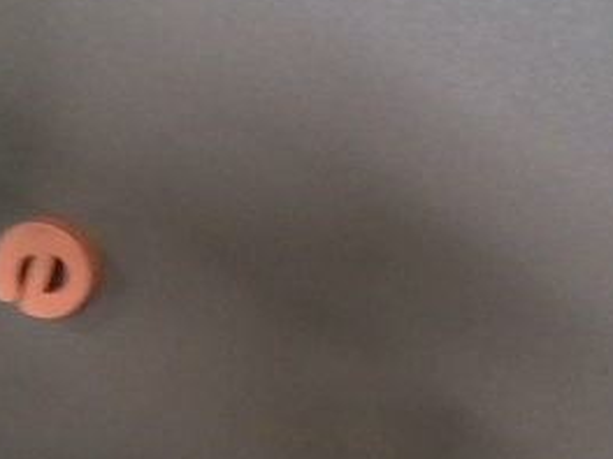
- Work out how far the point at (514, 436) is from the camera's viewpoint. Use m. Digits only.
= 0.233
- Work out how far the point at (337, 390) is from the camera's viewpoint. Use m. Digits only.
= 0.233
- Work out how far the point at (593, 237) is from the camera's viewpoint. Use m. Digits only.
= 0.221
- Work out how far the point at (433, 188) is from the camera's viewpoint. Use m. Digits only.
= 0.221
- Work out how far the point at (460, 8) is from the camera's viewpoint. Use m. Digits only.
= 0.212
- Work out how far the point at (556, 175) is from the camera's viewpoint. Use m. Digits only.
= 0.218
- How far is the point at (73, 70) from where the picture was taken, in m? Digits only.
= 0.219
